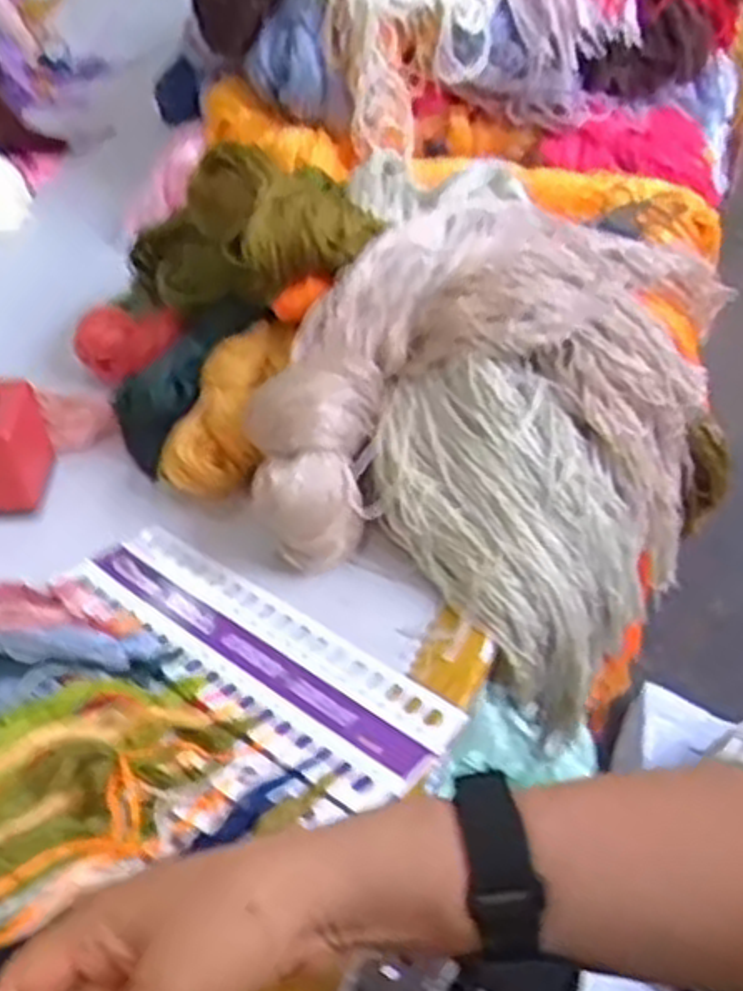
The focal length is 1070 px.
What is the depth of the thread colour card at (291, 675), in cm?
58.6
